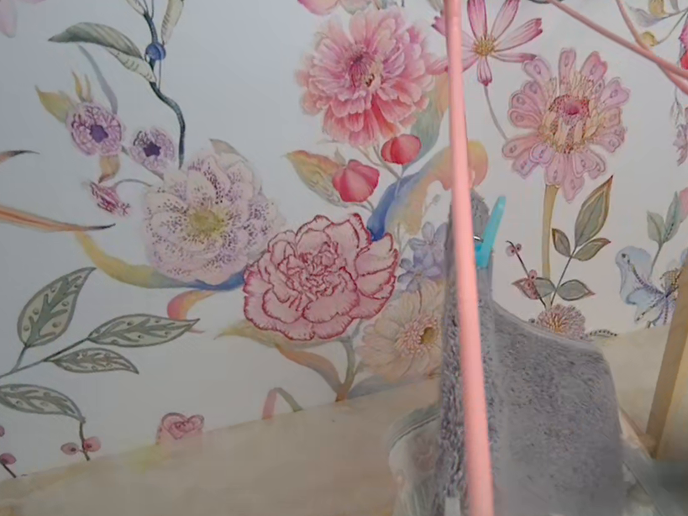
Quick one: depth of the spot at [500, 72]?
A. 288 mm
B. 556 mm
C. 149 mm
D. 77 mm
Answer: B.
I want to know how far the spot at [280, 449] is from the camera.
A. 617 mm
B. 1129 mm
C. 2065 mm
Answer: A.
What's the length of the vector from the spot at [396, 255] to the spot at [213, 119]?
A. 115 mm
B. 205 mm
Answer: B.
What's the distance from my viewpoint to the spot at [57, 117]?
A. 1053 mm
B. 518 mm
Answer: B.
Find the distance between the spot at [319, 464] and the camera.
A. 1031 mm
B. 193 mm
C. 338 mm
D. 590 mm
Answer: D.
